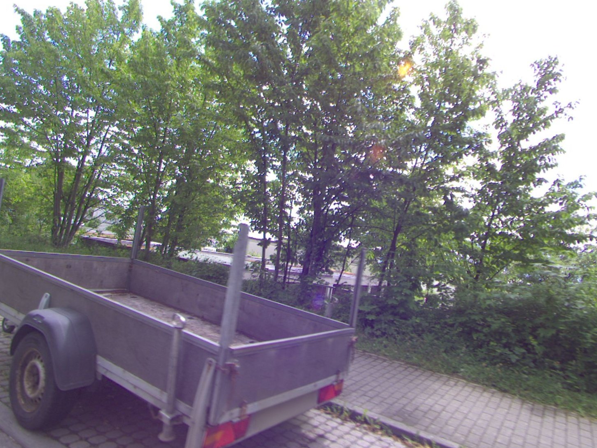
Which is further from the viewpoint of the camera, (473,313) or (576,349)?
(473,313)

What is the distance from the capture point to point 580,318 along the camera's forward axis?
500 cm

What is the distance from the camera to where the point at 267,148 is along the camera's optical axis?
881 cm

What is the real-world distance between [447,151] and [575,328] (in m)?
3.11

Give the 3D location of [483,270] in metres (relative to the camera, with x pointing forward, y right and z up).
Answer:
(7.33, 3.47, -0.83)

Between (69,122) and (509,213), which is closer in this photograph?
(509,213)

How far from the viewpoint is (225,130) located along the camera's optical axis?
10.9 meters

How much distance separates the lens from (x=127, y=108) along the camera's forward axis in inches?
410

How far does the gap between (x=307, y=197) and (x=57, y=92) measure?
323 inches

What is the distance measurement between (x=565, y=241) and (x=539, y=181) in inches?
52.0

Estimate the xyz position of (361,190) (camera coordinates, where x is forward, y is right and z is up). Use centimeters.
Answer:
(649, 103, 52)

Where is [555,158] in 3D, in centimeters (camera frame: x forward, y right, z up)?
(669, 441, 109)

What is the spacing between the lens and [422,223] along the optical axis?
678cm

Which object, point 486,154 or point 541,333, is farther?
point 486,154

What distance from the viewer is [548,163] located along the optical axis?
697 centimetres

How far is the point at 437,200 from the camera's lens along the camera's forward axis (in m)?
8.22

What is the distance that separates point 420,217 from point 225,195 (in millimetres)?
6360

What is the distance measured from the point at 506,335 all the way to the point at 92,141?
1266 cm

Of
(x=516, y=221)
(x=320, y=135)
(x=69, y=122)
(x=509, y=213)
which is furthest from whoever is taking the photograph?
(x=69, y=122)

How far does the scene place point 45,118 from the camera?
37.0 ft

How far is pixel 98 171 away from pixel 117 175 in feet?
5.55

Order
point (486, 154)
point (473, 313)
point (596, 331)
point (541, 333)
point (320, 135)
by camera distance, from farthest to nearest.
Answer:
point (486, 154) > point (320, 135) > point (473, 313) > point (541, 333) > point (596, 331)

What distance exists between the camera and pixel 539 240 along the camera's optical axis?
7.78 metres
